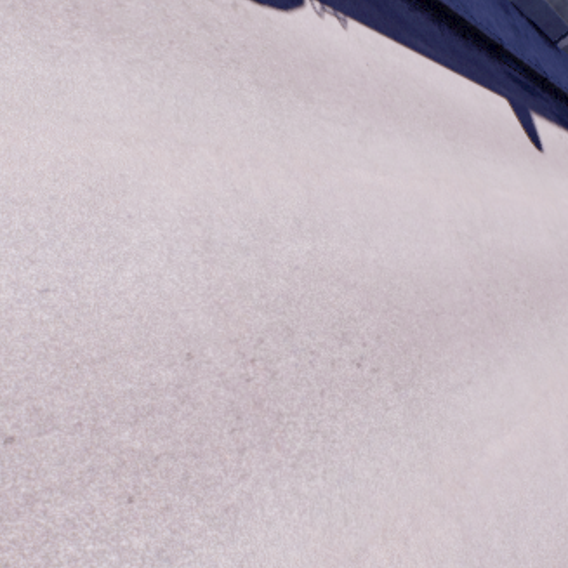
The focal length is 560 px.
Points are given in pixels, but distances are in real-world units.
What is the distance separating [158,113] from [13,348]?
260cm

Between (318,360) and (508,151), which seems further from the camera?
(508,151)

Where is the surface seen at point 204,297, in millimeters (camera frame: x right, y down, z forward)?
(-598, 112, 4441)

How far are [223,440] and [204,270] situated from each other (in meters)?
1.37

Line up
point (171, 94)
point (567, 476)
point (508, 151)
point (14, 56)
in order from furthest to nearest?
point (508, 151) > point (567, 476) > point (171, 94) > point (14, 56)

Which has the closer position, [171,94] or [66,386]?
[66,386]

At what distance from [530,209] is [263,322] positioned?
931 centimetres

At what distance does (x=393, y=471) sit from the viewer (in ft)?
16.2

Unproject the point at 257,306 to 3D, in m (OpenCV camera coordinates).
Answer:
(-0.20, 0.20, 4.79)

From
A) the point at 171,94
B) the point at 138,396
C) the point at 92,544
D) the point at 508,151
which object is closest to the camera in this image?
the point at 92,544

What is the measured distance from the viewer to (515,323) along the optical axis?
328 inches

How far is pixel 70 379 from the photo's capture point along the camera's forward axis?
11.4 feet

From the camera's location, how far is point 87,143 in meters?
4.41

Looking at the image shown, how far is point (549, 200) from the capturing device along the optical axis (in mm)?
13392

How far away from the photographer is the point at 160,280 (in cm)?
424

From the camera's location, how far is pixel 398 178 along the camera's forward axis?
7878 millimetres

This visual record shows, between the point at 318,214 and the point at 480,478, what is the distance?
132 inches

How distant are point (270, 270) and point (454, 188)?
209 inches

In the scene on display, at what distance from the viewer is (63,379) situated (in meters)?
3.44

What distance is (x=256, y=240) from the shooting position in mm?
5168

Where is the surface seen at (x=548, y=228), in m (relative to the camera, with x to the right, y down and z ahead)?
(6.07, -1.27, 12.11)

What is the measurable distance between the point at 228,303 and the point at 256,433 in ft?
3.51

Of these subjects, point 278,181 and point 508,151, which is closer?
point 278,181
